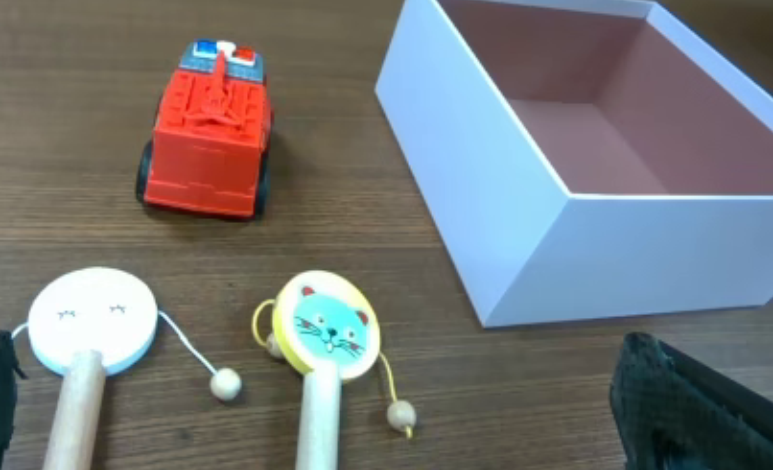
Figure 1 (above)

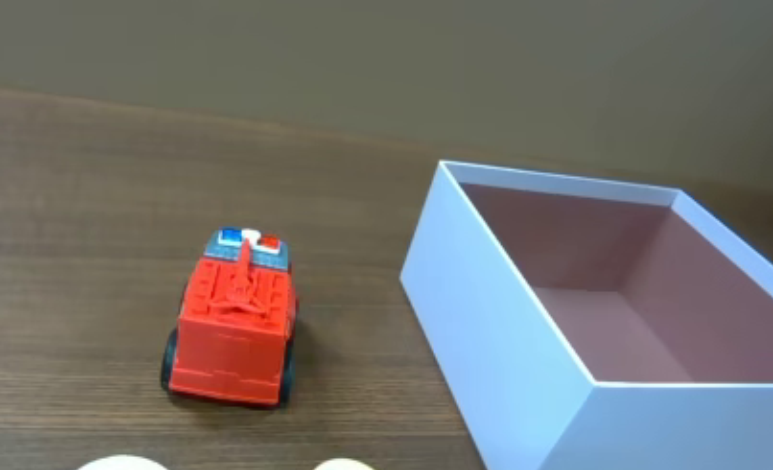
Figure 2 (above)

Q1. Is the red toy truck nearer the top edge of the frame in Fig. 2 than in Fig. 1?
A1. no

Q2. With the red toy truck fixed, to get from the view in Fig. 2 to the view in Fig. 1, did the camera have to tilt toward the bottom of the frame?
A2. yes

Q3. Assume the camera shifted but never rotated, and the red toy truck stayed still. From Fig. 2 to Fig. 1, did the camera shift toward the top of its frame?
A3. no

